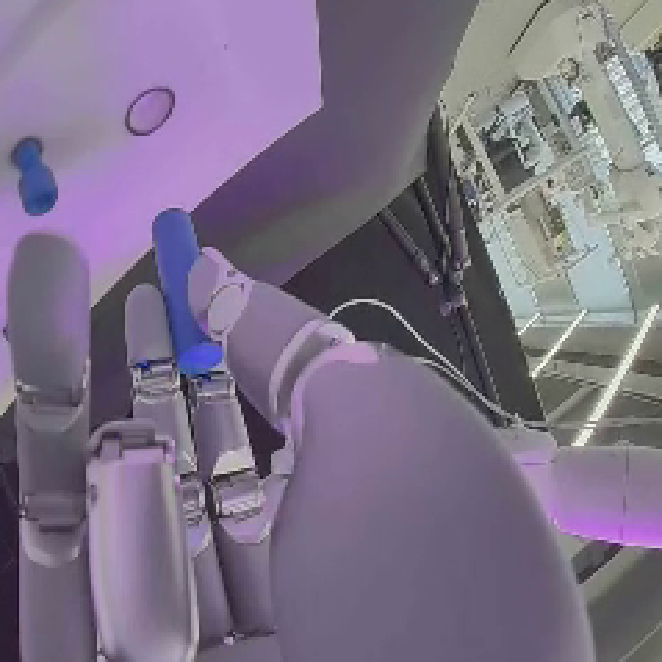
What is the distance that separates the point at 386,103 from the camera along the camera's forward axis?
307 millimetres

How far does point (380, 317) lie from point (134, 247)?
517 millimetres

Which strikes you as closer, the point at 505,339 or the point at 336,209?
the point at 336,209

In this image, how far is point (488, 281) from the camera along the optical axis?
4.344 feet

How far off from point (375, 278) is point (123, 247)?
1.737 feet

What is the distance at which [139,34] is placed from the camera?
10.7cm

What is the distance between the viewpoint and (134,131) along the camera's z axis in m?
0.141

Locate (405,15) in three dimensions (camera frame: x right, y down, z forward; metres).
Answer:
(0.048, -0.157, 0.205)

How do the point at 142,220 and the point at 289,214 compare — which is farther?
the point at 289,214

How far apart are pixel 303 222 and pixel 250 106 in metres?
0.261

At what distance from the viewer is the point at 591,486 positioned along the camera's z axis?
0.346 metres

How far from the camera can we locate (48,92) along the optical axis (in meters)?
0.094

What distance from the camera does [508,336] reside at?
133.8 cm

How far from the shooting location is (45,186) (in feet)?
0.332

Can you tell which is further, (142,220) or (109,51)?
(142,220)

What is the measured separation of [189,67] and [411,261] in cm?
60.1

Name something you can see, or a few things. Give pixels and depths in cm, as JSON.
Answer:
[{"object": "standing blue peg", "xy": [34, 175], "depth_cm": 9.9}]

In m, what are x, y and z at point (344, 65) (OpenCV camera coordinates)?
(0.010, -0.133, 0.216)
